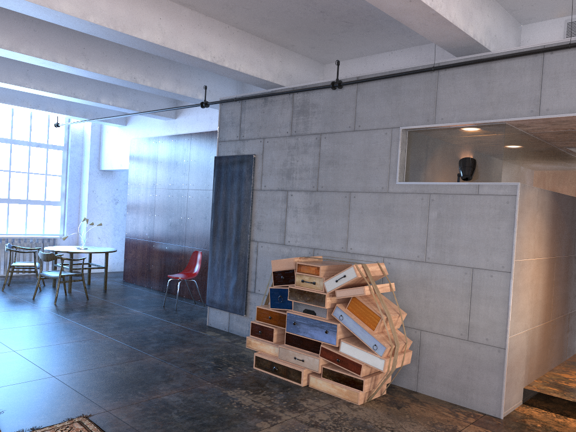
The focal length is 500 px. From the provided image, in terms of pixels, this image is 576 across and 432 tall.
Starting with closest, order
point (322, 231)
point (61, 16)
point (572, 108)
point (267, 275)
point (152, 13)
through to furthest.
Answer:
point (572, 108) → point (61, 16) → point (152, 13) → point (322, 231) → point (267, 275)

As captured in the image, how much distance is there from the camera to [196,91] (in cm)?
790

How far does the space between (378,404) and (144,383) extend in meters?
2.26

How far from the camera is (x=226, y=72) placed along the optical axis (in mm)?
6265

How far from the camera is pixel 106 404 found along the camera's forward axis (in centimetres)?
430

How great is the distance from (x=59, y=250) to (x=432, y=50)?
7.44 m

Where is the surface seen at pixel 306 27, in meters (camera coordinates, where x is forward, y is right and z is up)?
(5.94, -0.03, 2.38)

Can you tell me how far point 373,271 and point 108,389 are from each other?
274cm

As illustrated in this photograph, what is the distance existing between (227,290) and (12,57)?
4025 mm

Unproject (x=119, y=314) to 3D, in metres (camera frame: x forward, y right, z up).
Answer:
(7.80, -2.97, -1.37)

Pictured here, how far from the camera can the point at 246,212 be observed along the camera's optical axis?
22.4ft

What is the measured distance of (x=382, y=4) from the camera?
4.00 metres

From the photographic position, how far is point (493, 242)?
4603 millimetres

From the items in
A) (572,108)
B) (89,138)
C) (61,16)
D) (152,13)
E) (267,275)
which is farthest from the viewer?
(89,138)

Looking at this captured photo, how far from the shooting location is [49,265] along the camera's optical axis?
11.5 metres

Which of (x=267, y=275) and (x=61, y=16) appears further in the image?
(x=267, y=275)

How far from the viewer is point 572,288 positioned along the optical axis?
20.0 ft

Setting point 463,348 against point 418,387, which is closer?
point 463,348

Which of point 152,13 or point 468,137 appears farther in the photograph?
point 152,13

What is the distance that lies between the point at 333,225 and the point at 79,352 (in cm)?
326

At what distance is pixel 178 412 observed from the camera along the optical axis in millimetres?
4227

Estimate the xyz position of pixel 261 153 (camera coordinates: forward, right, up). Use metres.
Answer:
(6.70, -0.64, 0.99)

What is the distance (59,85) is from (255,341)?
5686mm
